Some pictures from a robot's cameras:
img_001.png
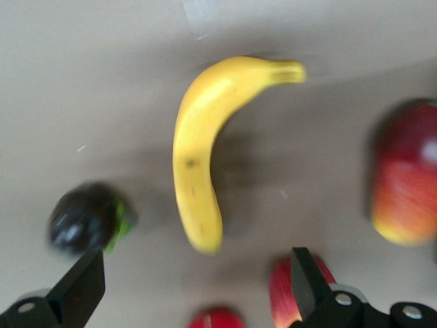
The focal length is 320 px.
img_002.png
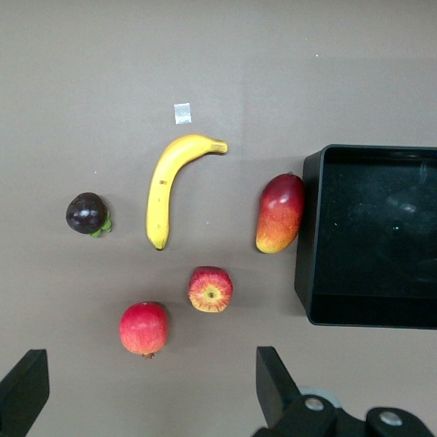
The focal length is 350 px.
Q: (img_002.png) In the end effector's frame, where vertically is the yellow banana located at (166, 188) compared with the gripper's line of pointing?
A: Up 8.1 cm.
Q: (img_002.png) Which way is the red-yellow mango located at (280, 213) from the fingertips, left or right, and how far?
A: Right 15.5 cm.
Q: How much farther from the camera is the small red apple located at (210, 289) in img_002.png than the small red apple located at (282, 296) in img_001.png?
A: 23.2 cm.
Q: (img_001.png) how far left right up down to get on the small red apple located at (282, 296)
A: Right 6.6 cm, down 9.2 cm.
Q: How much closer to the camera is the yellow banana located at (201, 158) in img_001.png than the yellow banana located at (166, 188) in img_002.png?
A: 26.7 cm.
